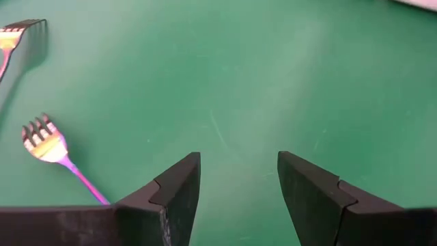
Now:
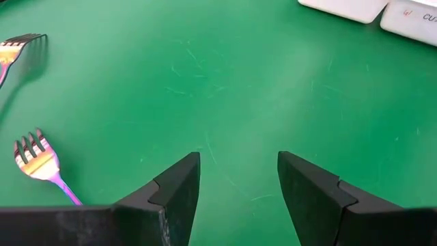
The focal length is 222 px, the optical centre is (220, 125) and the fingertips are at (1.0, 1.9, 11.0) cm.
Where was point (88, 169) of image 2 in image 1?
[95, 151]
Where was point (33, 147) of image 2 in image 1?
[40, 131]
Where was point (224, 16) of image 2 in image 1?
out of view
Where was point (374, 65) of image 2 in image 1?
[377, 35]
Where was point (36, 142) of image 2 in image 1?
[43, 126]
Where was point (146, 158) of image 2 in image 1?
[153, 140]
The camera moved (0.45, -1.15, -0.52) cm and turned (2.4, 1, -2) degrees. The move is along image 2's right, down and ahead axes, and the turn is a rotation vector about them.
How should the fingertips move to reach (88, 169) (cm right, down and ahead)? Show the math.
Same point in image 1: (95, 151)
Lens distortion: small
Corrected for the turn = (95, 151) rotated by (-2.4, -1, 2) degrees = (88, 156)
Disparity in y = 156 − 169 = -13 px
Pixels from centre = 156 − 125 = 31 px
Depth = (focal length × move down − pixels from centre × move ahead) ÷ disparity = (222 × (-1.15) − 31 × (-0.52)) ÷ (-13) = (-255.3 − (-16.12)) ÷ (-13) = -239.18 ÷ (-13) = 18.4 cm
Right of the camera ≈ -11.1 cm
Down from the camera ≈ 3.6 cm
From the fingertips = (right, down, depth) − fingertips = (-11.1, 3.6, 18.4) − (1.0, 1.9, 11.0) = (-12.1, 1.7, 7.4) cm
Would closing now pinch that exact spot? no
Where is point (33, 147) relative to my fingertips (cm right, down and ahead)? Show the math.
Same point in image 1: (40, 131)
Lens distortion: small
Corrected for the turn = (40, 131) rotated by (-2.4, -1, 2) degrees = (33, 134)
Disparity in y = 134 − 147 = -13 px
Pixels from centre = 134 − 125 = 9 px
Depth = (focal length × move down − pixels from centre × move ahead) ÷ disparity = (222 × (-1.15) − 9 × (-0.52)) ÷ (-13) = (-255.3 − (-4.68)) ÷ (-13) = -250.62 ÷ (-13) = 19.3 cm
Right of the camera ≈ -16.5 cm
Down from the camera ≈ 1.9 cm
From the fingertips = (right, down, depth) − fingertips = (-16.5, 1.9, 19.3) − (1.0, 1.9, 11.0) = (-17.5, 0.0, 8.3) cm
Would closing now pinch that exact spot? no
